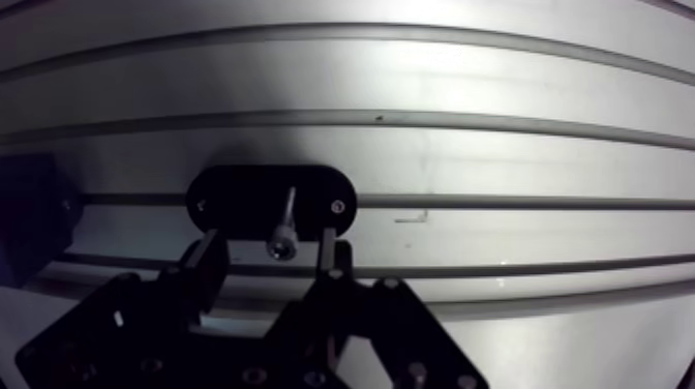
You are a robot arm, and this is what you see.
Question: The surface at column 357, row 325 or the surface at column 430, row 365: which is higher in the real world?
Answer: The surface at column 430, row 365 is higher.

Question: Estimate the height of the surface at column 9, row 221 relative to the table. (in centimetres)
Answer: It's 6.1 cm up.

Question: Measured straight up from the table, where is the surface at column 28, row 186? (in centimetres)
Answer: Its height is 3.5 cm.

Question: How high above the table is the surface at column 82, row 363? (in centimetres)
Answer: It's 15.8 cm up.

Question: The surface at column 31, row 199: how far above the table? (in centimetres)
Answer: It's 3.5 cm up.

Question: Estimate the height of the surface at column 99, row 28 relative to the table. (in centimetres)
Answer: Its height is 0.0 cm.

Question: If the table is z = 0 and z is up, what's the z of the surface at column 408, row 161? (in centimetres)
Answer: Its height is 0.0 cm.

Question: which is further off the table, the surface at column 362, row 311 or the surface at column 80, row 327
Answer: It's the surface at column 80, row 327.

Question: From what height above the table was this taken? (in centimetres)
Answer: It's 22.5 cm up.

